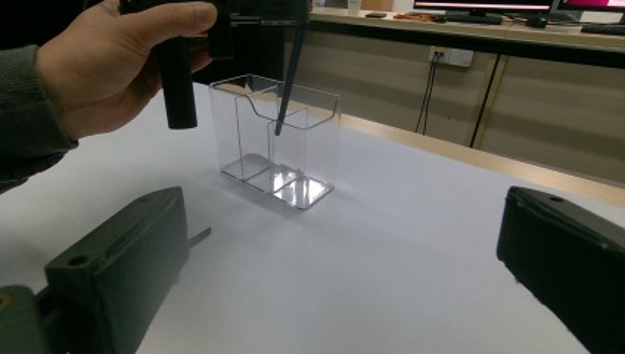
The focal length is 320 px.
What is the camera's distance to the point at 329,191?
340 millimetres

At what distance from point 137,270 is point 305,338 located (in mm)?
164

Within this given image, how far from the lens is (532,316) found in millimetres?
217

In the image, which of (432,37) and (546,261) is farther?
(432,37)

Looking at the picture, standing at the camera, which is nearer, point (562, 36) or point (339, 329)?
point (339, 329)

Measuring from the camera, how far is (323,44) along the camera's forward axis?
165.4 cm

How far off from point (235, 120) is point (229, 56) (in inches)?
2.80

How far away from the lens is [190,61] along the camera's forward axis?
27.1 cm

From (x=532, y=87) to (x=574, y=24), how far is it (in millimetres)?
393

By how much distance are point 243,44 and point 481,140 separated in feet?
3.651

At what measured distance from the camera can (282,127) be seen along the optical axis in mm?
279

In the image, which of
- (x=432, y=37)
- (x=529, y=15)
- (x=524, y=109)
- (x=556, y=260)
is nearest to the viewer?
(x=556, y=260)

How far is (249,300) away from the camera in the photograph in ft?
0.731

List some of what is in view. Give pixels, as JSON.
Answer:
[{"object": "clear holder", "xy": [273, 139]}]

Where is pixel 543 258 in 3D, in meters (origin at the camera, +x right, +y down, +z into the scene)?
(0.056, 0.020, 0.076)

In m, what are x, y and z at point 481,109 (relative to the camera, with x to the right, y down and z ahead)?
(0.736, -0.289, 1.387)

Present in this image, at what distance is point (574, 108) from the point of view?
1.223 metres

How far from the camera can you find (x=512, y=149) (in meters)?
1.401
